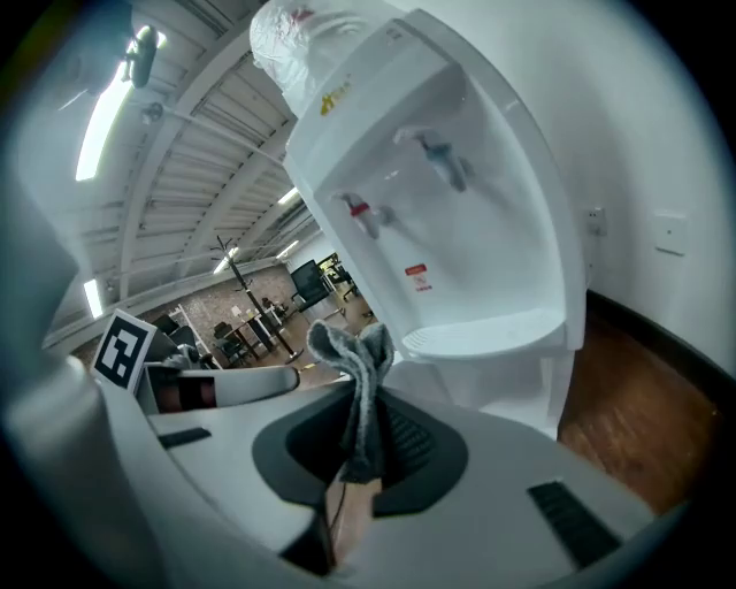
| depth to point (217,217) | 224.3 cm |
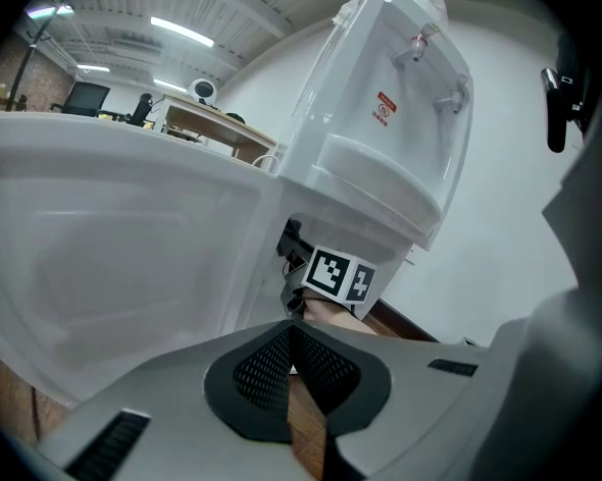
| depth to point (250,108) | 166.8 cm |
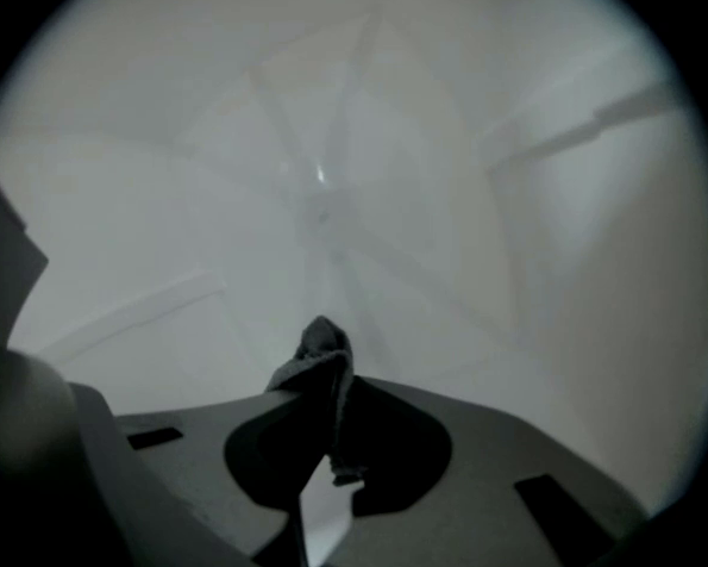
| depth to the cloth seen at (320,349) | 10.2 cm |
